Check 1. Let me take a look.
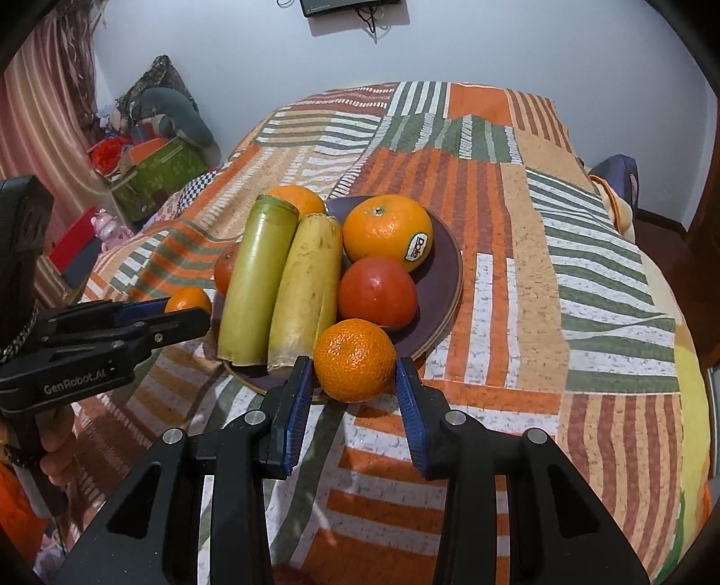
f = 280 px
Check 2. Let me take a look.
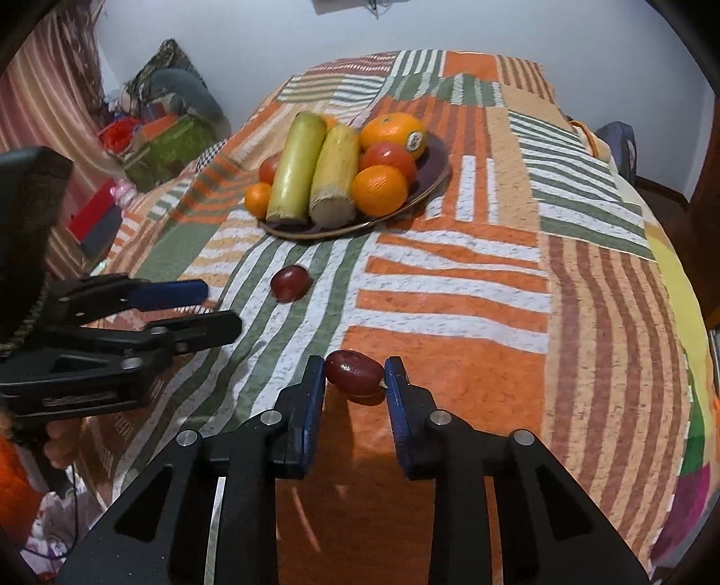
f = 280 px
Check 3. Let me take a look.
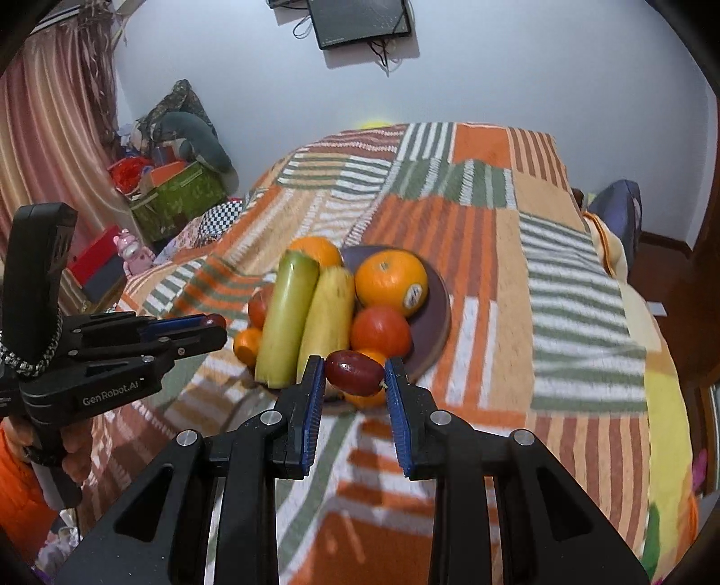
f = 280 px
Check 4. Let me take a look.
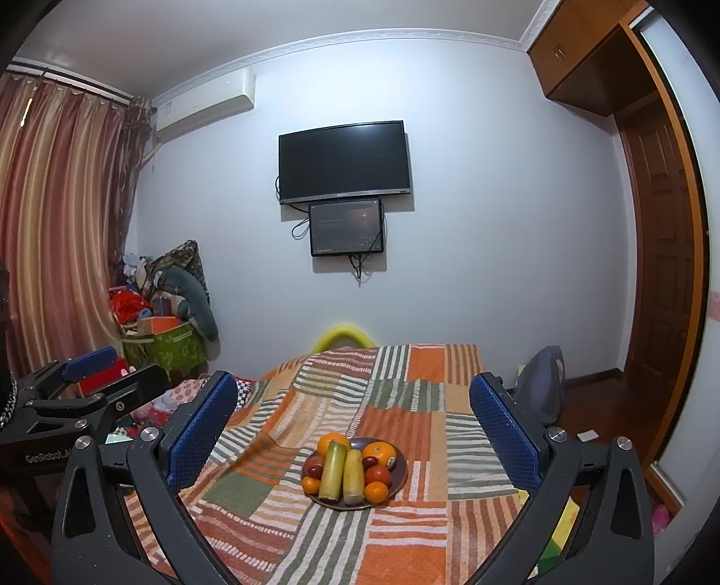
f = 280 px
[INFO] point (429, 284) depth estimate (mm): 1487
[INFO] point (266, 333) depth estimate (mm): 1665
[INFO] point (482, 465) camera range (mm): 412
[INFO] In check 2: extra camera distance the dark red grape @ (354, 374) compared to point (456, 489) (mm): 59
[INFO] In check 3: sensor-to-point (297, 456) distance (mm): 65
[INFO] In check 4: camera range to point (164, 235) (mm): 1663
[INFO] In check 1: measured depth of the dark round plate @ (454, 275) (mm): 167
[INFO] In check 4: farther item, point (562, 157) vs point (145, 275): point (145, 275)
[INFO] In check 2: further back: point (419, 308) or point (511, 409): point (419, 308)
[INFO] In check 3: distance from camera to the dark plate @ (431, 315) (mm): 225
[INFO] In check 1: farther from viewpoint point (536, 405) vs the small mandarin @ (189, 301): small mandarin @ (189, 301)
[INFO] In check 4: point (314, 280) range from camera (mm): 1572
